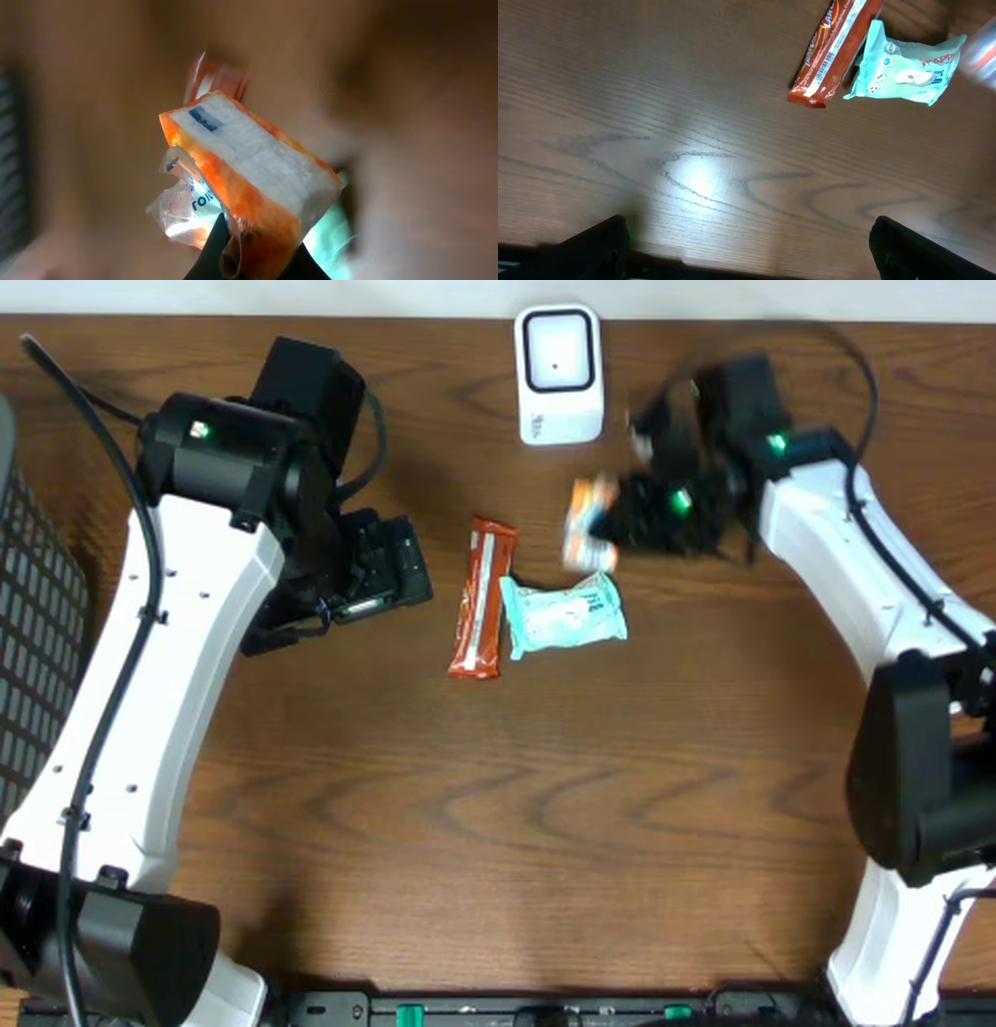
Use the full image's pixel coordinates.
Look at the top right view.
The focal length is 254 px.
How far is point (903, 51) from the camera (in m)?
0.26
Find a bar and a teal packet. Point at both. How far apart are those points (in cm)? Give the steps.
Bar: pixel (833, 50), depth ~ 26.3 cm
Teal packet: pixel (903, 69), depth ~ 25.9 cm
Offset across the image ~ 7.4 cm
Depth offset = 26.3 - 25.9 = 0.4 cm
Distance = sqrt(offset across the image**2 + depth offset**2) = sqrt(7.4**2 + 0.4**2) = 7.4 cm
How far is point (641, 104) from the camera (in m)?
0.29
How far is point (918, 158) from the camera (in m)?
0.36
